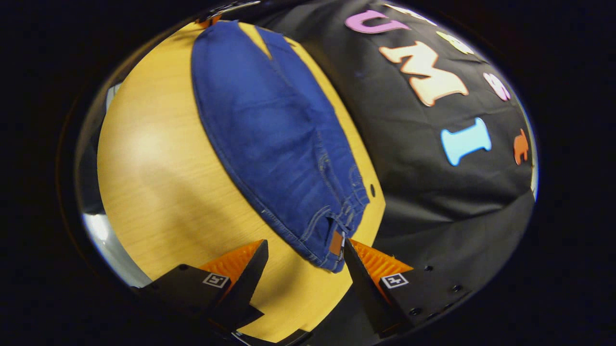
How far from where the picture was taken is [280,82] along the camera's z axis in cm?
27.6

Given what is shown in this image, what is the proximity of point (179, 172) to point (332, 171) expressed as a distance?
11.51 inches

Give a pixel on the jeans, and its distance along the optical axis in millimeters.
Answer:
[288,159], 242 millimeters

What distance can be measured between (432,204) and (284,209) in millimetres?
759

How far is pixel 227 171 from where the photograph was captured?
0.161 meters

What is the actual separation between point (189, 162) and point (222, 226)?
0.085 metres

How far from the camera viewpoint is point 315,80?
0.433 metres

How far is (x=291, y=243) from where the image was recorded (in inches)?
7.69

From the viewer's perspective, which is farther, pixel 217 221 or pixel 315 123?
pixel 315 123

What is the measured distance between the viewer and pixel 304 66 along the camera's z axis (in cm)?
40.4

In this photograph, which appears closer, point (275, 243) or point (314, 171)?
point (275, 243)

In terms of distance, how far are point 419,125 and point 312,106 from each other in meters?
0.442

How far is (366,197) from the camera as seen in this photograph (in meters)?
0.446

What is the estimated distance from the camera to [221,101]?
0.536ft

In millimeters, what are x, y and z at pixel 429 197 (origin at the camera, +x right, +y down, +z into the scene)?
(581, 113, 572)

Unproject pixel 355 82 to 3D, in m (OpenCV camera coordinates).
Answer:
(0.199, -0.460, 0.521)

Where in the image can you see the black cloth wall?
[448, 202]

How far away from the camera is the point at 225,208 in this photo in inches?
5.81

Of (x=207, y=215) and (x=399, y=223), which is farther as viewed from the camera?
(x=399, y=223)
